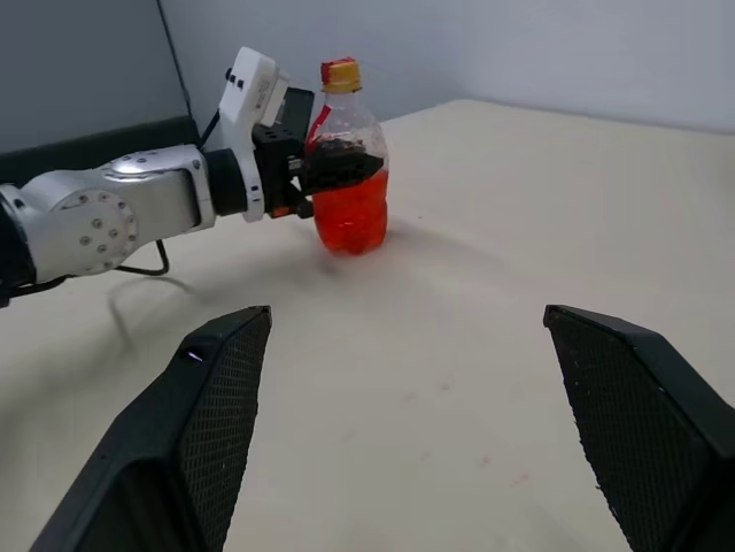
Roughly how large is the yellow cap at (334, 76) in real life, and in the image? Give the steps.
Real span ≈ 3.0 cm
Endpoints: (321, 78), (359, 74)
Span in pixels = sqrt((359 - 321)^2 + (78 - 74)^2) = 38 px
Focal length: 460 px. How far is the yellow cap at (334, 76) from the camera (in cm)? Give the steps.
Depth = focal length * real span / span in pixels = 460 * 3.0 / 38 = 36.3 cm
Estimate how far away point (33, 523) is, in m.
0.219
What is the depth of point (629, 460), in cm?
7.2
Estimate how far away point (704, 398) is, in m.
0.064
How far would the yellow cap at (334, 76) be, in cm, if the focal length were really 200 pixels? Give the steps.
Depth = focal length * real span / span in pixels = 200 * 3.0 / 38 = 15.8 cm
